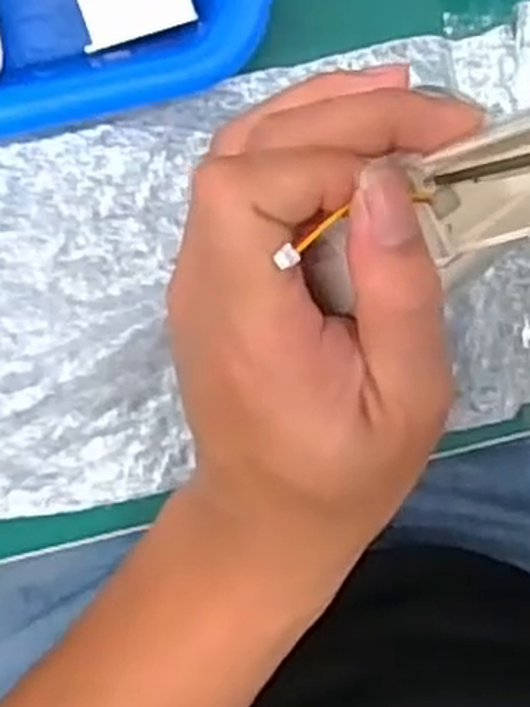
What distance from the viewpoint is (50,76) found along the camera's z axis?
0.286m

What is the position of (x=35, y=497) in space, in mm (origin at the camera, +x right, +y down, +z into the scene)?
(-68, 42, 317)

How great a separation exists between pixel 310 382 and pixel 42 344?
0.352 ft

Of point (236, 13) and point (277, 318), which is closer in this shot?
point (277, 318)

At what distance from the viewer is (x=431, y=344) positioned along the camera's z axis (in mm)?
245

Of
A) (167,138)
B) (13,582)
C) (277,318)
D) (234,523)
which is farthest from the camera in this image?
(13,582)

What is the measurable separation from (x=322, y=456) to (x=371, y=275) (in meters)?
0.045

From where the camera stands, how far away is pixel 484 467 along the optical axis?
485mm

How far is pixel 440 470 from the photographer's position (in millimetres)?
484

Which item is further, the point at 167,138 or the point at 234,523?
the point at 167,138

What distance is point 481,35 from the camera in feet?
1.010

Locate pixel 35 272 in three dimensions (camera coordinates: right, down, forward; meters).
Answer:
(-0.069, -0.025, 0.310)

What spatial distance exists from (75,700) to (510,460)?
25.6 cm

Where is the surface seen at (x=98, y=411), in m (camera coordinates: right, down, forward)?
(-0.050, 0.017, 0.314)

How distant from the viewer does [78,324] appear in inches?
12.24

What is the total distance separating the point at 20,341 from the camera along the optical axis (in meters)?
0.311

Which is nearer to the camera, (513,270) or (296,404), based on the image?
(296,404)

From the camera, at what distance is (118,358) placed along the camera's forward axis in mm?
308

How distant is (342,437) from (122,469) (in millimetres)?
99

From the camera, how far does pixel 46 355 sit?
310mm

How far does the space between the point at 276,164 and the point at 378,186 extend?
0.024m

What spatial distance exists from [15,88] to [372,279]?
12.3cm

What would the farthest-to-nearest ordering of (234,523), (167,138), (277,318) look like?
(167,138) > (234,523) > (277,318)
